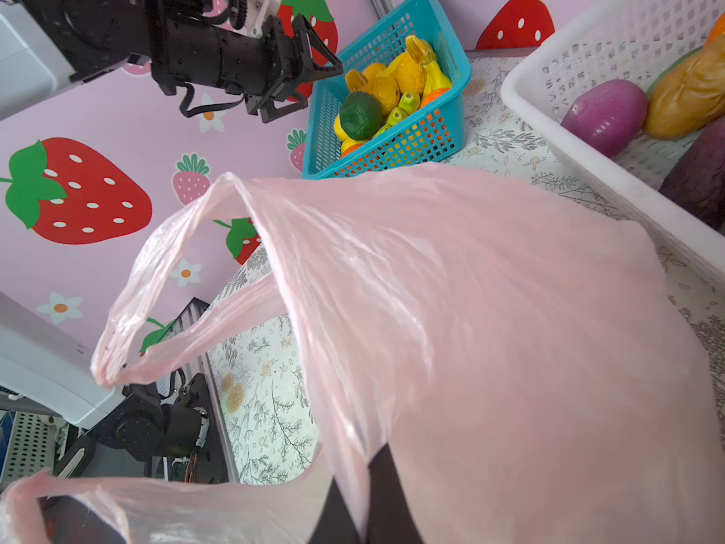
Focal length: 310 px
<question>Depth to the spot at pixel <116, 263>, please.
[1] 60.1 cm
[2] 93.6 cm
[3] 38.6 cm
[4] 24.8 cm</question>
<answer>[1] 60.1 cm</answer>
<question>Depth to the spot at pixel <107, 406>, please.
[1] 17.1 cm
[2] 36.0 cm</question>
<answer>[2] 36.0 cm</answer>
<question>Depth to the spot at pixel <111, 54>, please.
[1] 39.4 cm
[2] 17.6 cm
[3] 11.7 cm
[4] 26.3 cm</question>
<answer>[4] 26.3 cm</answer>
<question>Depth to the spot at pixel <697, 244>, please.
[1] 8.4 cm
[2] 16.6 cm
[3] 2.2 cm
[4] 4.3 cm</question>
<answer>[2] 16.6 cm</answer>
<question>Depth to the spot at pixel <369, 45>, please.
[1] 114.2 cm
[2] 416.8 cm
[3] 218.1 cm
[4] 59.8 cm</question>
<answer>[4] 59.8 cm</answer>
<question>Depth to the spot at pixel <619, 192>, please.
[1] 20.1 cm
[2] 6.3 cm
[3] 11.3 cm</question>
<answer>[1] 20.1 cm</answer>
